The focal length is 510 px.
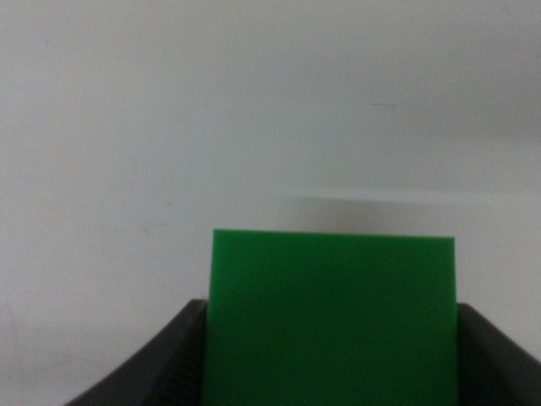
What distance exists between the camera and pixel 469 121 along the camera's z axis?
29.8 centimetres

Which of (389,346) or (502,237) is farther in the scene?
(502,237)

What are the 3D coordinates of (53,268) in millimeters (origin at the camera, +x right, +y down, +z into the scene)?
(-115, 35, 276)

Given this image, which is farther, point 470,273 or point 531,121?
point 531,121

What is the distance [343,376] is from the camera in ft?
0.322

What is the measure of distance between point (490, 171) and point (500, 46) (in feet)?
0.282

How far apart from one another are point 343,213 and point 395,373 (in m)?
0.187

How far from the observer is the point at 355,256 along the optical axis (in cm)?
10.4

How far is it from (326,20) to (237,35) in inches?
2.26

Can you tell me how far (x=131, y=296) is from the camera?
270 mm

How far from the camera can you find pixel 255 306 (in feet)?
0.336

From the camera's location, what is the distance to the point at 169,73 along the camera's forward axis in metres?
0.314

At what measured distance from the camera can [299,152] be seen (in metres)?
0.295

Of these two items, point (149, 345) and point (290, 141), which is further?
point (290, 141)

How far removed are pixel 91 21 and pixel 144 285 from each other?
0.174m

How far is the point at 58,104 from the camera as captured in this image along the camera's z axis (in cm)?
30.9

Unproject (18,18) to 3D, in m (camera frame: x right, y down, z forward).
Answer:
(-0.159, -0.117, 0.331)
